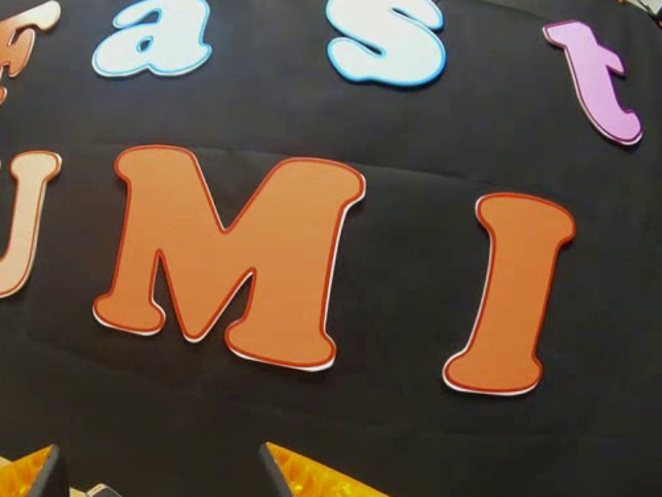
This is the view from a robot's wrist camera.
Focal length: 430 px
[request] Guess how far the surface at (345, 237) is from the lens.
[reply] ~494 mm
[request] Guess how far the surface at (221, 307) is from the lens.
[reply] ~491 mm
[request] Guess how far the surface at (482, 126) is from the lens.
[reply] ~515 mm
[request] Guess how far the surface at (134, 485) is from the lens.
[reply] ~501 mm
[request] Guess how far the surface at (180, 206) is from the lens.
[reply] ~503 mm
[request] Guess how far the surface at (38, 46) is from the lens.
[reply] ~586 mm
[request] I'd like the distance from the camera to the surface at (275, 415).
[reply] ~493 mm
